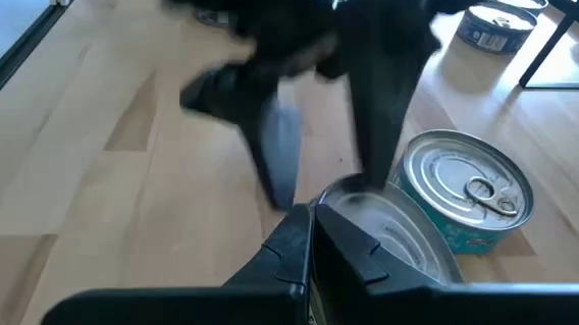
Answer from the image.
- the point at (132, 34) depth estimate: 36.1 cm.
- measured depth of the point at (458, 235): 20.2 cm.
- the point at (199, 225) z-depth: 21.0 cm.
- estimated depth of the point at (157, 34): 36.6 cm.
